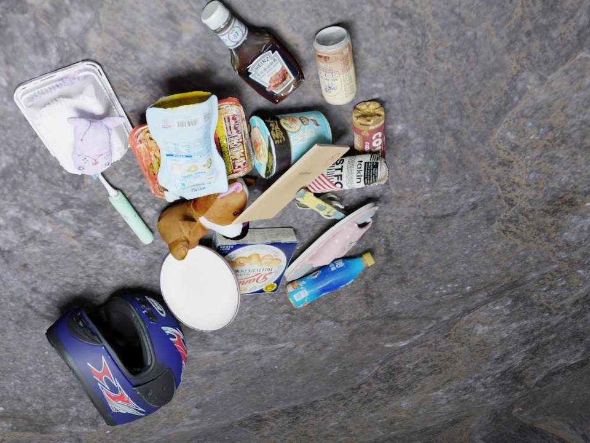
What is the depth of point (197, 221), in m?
0.979
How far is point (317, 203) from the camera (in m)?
1.104
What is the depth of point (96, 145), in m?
0.817
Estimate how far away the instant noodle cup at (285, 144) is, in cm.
97.3
